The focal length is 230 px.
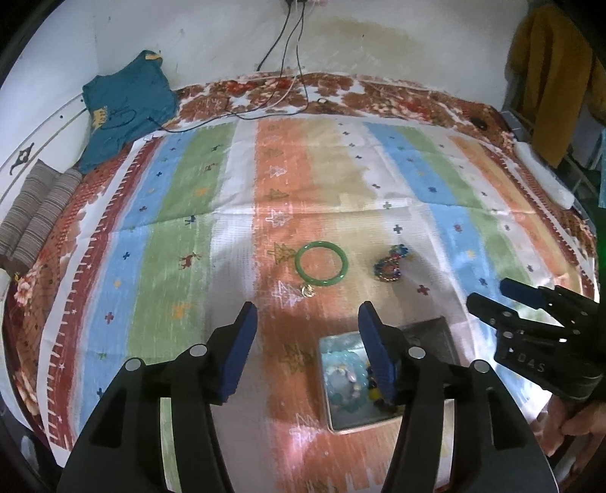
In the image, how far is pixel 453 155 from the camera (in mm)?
564

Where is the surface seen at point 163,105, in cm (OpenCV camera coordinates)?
(-51.0, -50.9, 58.7)

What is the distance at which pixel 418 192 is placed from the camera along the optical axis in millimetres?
423

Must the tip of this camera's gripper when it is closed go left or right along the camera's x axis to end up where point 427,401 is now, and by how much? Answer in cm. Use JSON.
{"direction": "right", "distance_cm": 3.7}

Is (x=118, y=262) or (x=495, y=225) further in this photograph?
(x=495, y=225)

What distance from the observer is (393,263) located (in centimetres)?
32.1

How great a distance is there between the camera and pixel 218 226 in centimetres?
33.9

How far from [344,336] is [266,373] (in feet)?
0.303

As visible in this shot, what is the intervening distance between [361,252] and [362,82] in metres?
0.806

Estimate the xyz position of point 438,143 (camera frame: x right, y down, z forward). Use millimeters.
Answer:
(411, -335, 595)

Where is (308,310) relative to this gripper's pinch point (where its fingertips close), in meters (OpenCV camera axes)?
(0.001, 0.038, 0.144)

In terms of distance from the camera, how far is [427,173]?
475mm

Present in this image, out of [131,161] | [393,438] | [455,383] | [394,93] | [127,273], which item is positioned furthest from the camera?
[394,93]

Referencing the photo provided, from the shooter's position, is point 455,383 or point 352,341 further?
point 352,341

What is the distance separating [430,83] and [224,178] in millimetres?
1050

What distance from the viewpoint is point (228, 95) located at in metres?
0.679

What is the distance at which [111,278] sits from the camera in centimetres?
27.0

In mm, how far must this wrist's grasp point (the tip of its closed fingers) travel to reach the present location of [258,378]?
139

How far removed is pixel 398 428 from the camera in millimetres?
181

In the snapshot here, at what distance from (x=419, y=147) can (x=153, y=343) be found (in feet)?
2.376

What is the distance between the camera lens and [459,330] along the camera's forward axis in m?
0.246

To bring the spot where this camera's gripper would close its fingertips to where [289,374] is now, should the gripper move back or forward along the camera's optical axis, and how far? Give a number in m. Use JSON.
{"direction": "forward", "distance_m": 0.090}

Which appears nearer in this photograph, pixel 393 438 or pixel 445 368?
pixel 445 368

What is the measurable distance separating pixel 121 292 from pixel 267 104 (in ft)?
2.235

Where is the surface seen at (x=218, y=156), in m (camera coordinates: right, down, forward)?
(-0.198, -0.207, 0.461)

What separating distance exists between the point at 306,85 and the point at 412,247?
75.4 centimetres

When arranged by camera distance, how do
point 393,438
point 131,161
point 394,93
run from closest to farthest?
point 393,438, point 131,161, point 394,93
